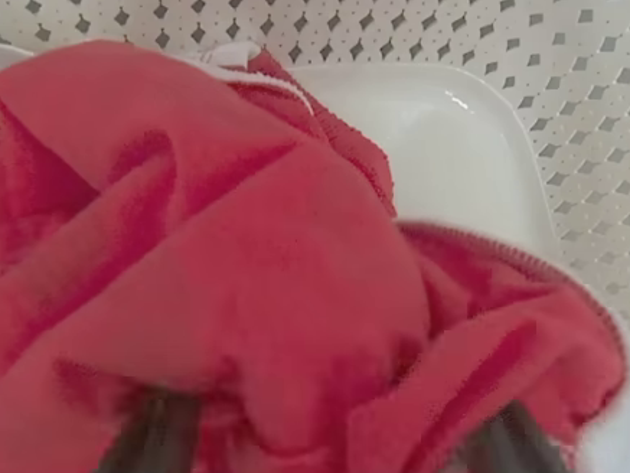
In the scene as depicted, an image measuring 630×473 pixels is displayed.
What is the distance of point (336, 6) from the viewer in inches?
10.93

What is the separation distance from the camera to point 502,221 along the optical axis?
0.995 feet

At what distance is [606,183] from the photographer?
26.6cm

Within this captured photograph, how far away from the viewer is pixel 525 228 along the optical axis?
29.8cm

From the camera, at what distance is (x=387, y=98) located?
0.316 m

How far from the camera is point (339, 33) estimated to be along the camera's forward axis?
0.293 m

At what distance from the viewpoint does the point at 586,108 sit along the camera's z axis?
0.270m
